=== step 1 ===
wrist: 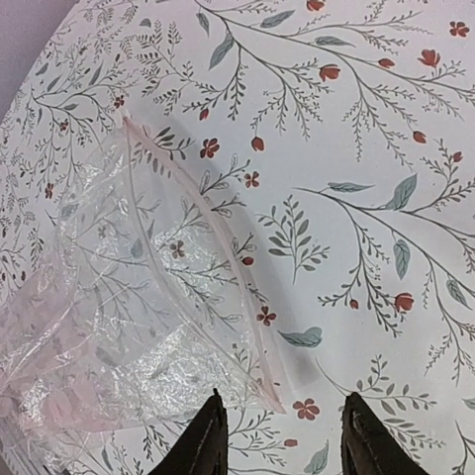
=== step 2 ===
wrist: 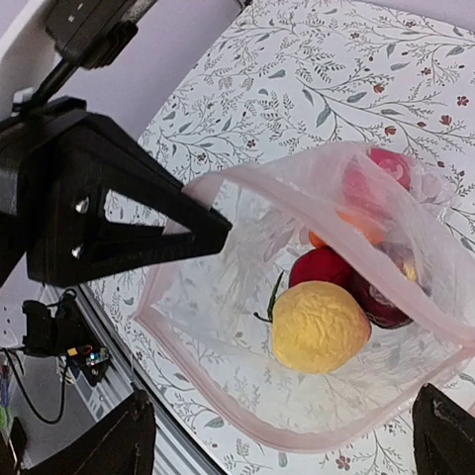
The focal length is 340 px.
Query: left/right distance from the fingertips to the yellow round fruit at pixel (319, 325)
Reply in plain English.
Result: The left/right gap between the gripper fingers and the yellow round fruit at pixel (319, 325) measures 0.028 meters right.
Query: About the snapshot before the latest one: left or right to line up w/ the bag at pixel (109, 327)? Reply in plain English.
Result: With respect to the fingers, the bag at pixel (109, 327) is located on the left.
